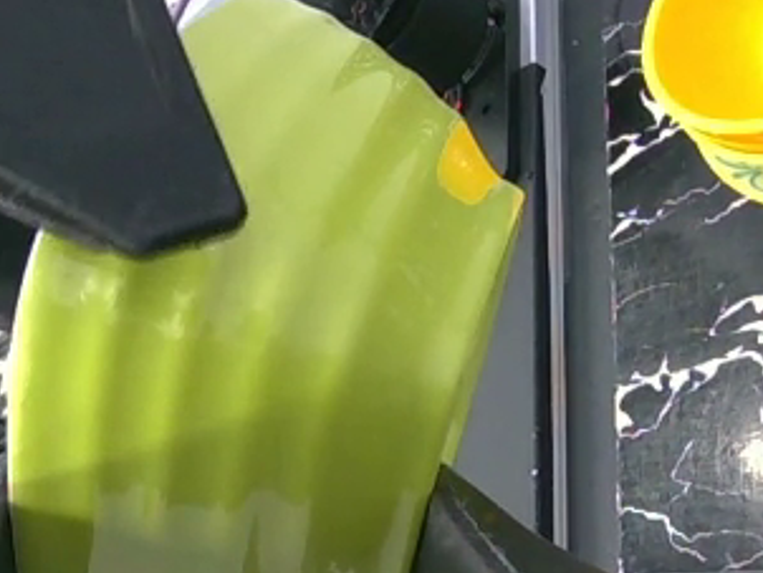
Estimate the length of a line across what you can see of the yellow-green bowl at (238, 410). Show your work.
Physical size ≈ 5.4 cm
Edge pixels: (24, 289), (464, 415)
Size in the image = √((464 - 24)² + (415 - 289)²) = 458 px
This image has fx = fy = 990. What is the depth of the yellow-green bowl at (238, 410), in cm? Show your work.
Distance from the camera = focal length × physical size / size in the image = 990 × 5.4 / 458 = 11.7 cm
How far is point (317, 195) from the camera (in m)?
0.115
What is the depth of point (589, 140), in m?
0.483
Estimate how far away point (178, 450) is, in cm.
11.3
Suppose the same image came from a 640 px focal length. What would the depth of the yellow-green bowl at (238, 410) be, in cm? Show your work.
Distance from the camera = focal length × physical size / size in the image = 640 × 5.4 / 458 = 7.5 cm
